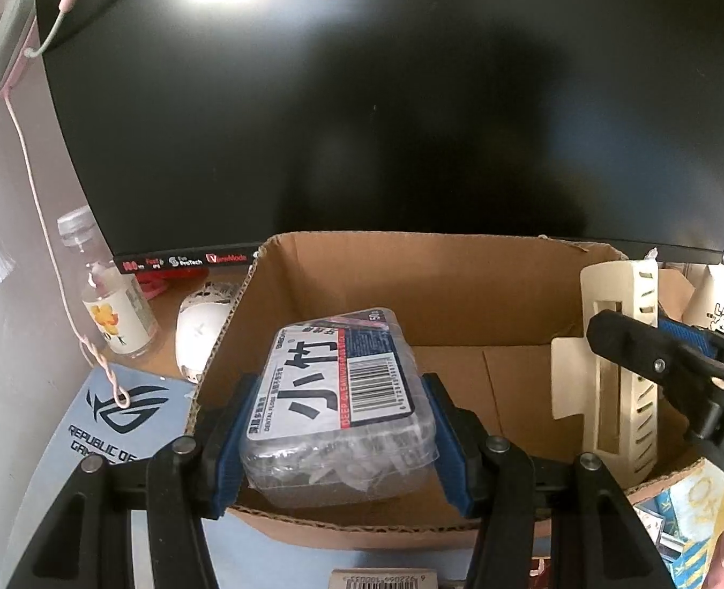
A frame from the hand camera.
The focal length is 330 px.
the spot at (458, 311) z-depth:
22cm.
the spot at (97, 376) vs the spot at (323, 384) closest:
The spot at (323, 384).
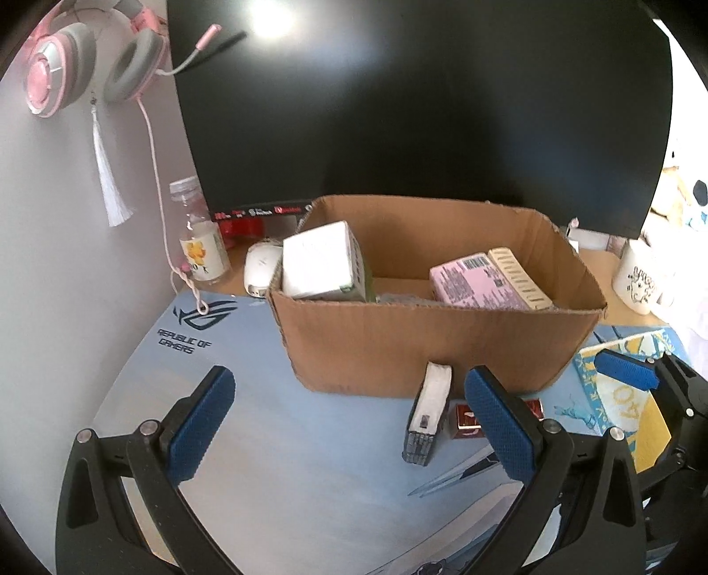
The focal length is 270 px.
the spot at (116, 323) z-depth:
24cm.
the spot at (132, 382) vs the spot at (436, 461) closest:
The spot at (436, 461).
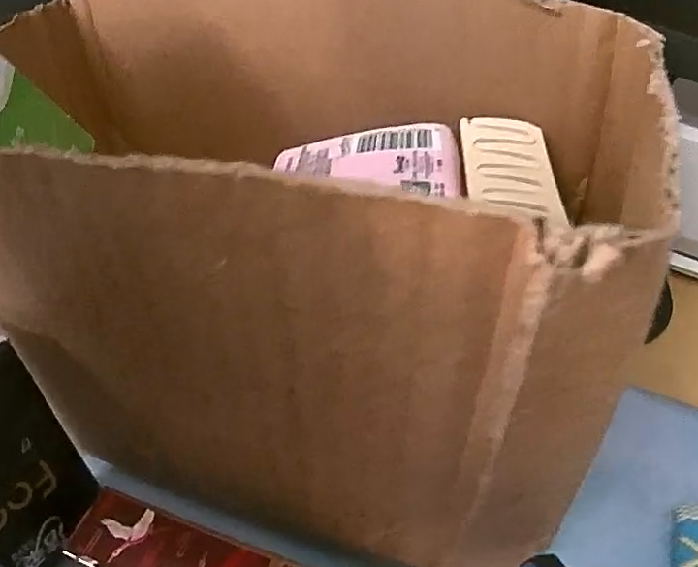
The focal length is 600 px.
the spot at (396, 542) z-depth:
12cm.
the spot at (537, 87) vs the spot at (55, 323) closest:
The spot at (55, 323).
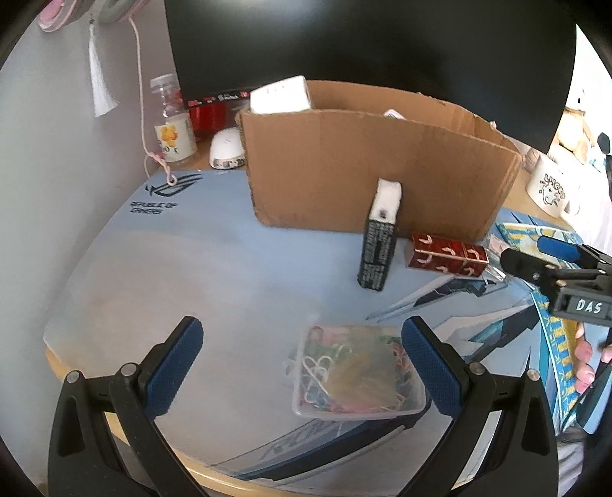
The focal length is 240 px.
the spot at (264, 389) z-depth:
12cm.
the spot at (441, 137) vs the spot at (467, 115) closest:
The spot at (441, 137).
